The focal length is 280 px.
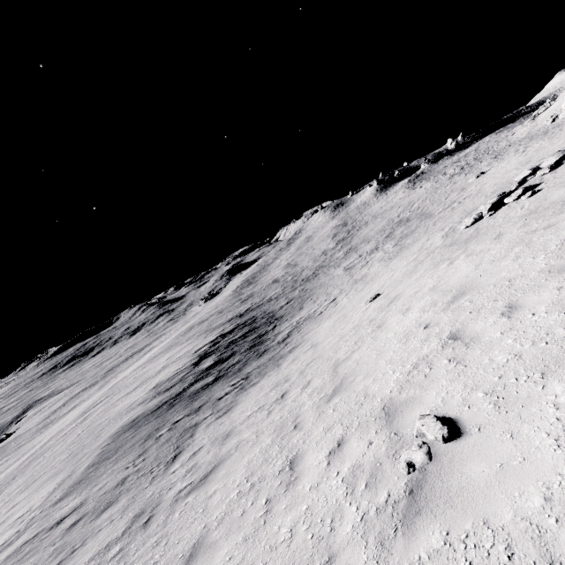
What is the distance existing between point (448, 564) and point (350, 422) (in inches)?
124

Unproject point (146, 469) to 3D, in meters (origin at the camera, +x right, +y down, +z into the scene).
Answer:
(-4.70, 6.48, 9.80)

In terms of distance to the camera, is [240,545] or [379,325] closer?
[240,545]

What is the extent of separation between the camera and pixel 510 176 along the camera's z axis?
20.4m

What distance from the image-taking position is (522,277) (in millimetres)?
6098

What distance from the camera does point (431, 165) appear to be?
245 ft

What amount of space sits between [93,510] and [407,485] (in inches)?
408

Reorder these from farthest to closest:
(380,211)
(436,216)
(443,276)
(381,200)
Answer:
(381,200), (380,211), (436,216), (443,276)

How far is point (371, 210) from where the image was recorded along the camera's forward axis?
68.4 m

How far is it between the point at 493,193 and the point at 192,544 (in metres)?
22.8

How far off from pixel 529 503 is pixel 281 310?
27875 mm

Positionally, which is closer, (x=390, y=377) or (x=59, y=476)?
(x=390, y=377)

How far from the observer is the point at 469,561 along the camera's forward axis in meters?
2.41

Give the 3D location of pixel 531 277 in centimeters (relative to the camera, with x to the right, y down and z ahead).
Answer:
(513, -10, 581)

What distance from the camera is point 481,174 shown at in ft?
113

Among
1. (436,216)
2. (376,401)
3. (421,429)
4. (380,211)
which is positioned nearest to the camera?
(421,429)

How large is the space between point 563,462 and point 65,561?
34.5ft

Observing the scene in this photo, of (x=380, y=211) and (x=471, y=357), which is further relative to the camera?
(x=380, y=211)

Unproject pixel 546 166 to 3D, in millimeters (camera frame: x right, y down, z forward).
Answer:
(12688, -5589, 13602)

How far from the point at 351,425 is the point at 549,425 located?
319 centimetres

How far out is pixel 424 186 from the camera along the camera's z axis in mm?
54188

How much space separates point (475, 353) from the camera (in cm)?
488

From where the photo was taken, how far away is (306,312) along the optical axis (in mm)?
24406
